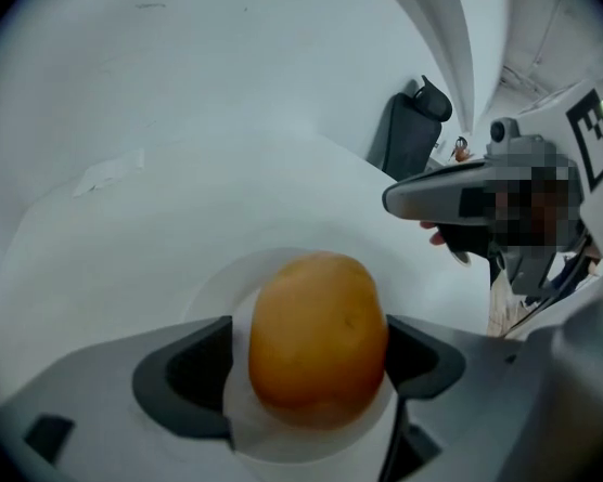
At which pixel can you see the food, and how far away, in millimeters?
(318, 331), 63 millimeters

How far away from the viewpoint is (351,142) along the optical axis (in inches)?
24.03

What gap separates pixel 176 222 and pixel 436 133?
1248mm

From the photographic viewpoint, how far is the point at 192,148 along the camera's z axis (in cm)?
25.4

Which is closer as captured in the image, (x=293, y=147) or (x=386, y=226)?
(x=386, y=226)

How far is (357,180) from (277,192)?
0.556 feet

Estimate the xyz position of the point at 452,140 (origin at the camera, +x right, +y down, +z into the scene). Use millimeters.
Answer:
(1819, -1234, 1324)

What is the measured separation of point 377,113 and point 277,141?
54.0 centimetres

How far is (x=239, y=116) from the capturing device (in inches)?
12.53

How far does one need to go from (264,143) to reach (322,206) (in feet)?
0.717

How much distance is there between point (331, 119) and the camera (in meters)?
0.469

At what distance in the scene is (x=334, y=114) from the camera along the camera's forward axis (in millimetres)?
458

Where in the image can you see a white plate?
[214, 290]

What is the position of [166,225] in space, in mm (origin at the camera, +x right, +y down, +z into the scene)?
(-143, -15, 147)

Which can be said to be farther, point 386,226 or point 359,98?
point 359,98

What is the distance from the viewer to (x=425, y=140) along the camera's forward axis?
693mm

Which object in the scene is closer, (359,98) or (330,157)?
(330,157)

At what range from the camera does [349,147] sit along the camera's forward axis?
0.627 meters

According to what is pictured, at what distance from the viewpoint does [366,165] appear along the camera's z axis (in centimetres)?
36.2
